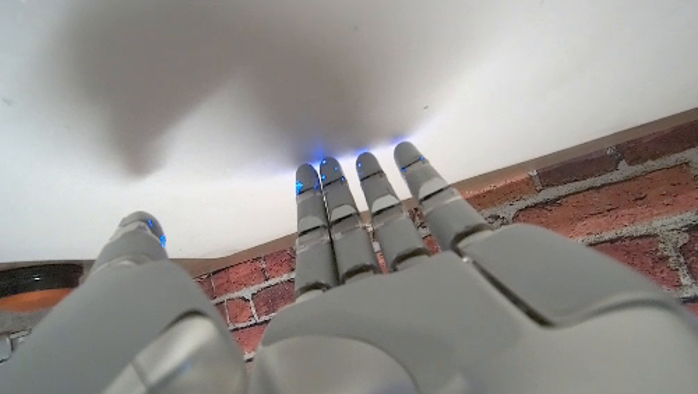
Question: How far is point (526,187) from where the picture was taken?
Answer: Approximately 49.5 centimetres.

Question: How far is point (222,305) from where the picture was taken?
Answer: Approximately 78.8 centimetres.

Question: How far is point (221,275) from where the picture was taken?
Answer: Approximately 80.1 centimetres.

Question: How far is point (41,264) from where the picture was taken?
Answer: Approximately 31.3 centimetres.

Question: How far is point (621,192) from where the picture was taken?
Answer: Approximately 43.8 centimetres.

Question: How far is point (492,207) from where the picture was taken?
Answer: Approximately 50.9 centimetres.

